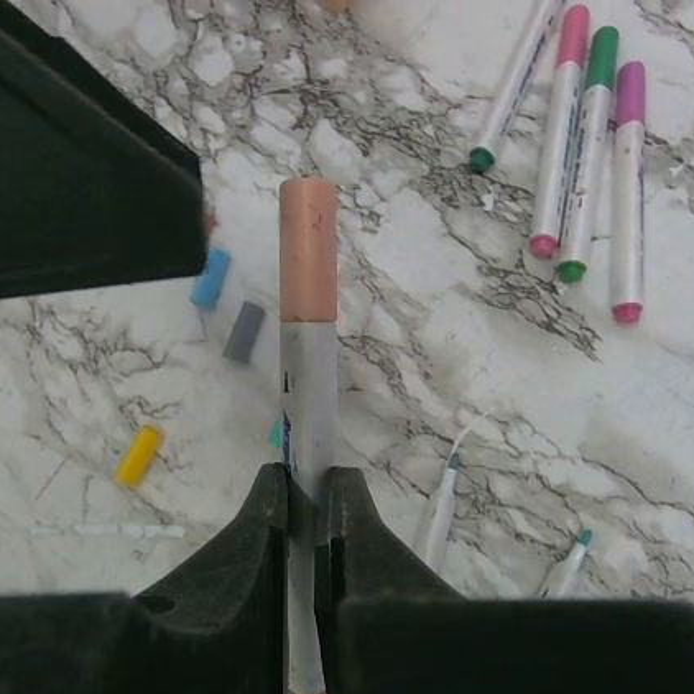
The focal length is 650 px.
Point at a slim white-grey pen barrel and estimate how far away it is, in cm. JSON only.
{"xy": [627, 171], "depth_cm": 29.3}
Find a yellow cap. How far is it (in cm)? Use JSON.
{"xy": [148, 439], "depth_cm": 33.4}
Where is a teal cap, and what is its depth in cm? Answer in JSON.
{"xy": [606, 41], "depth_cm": 30.4}
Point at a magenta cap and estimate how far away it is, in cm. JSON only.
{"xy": [630, 91], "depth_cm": 29.9}
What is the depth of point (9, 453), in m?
0.356
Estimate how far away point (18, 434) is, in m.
0.356
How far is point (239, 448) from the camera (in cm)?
32.8
